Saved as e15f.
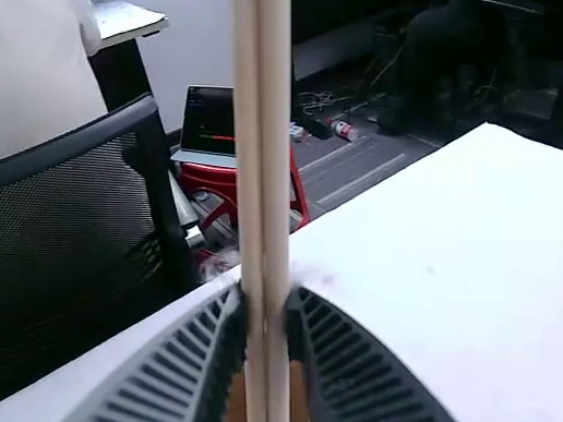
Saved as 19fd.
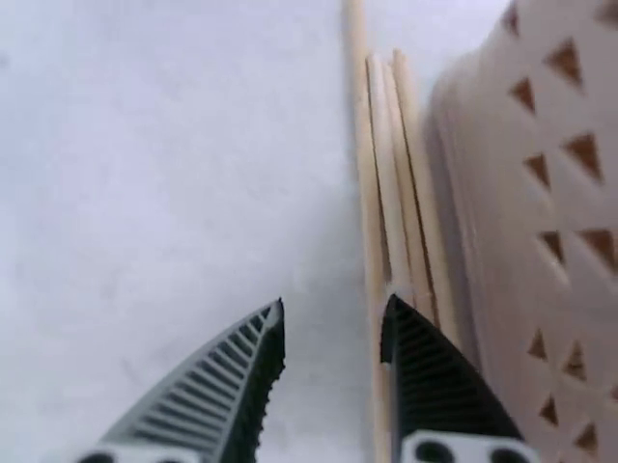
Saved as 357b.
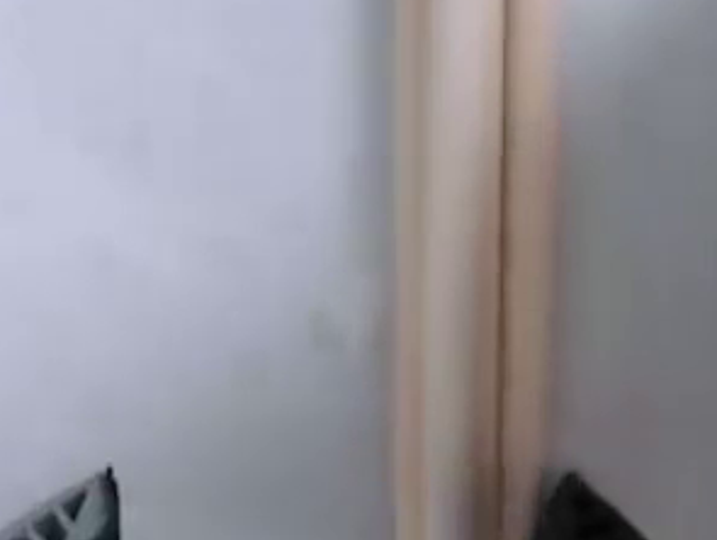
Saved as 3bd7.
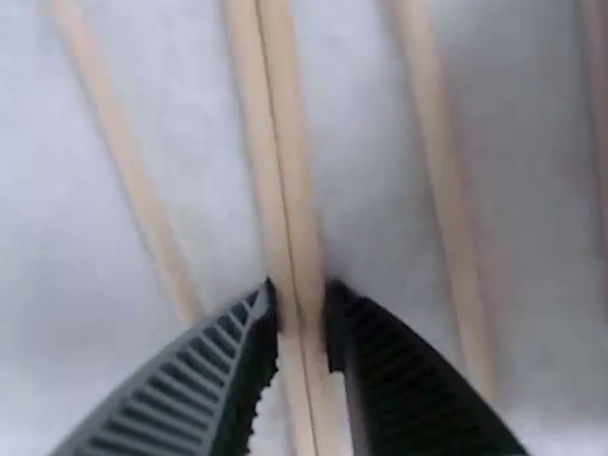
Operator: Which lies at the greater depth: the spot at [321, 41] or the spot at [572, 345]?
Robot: The spot at [572, 345]
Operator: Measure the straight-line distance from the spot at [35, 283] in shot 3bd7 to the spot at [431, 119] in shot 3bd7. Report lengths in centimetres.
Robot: Roughly 10.2 centimeters
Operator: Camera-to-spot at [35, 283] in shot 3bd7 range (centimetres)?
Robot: Roughly 14.3 centimeters
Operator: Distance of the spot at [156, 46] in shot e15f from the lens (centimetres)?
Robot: Roughly 210.0 centimeters
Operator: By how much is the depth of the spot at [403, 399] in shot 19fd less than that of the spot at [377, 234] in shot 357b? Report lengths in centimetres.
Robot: 4.1 centimeters
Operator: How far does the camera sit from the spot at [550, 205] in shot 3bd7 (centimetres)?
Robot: Roughly 12.8 centimeters
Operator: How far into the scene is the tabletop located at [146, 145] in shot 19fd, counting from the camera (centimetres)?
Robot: Roughly 14.7 centimeters
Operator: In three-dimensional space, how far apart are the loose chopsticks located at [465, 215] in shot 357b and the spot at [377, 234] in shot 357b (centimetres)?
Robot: Roughly 1.0 centimeters
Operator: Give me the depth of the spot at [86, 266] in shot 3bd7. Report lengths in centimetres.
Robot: Roughly 14.1 centimeters
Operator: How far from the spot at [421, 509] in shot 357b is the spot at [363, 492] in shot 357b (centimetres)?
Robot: Roughly 0.7 centimeters
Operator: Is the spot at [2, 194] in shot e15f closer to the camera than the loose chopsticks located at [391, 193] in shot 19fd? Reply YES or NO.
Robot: NO
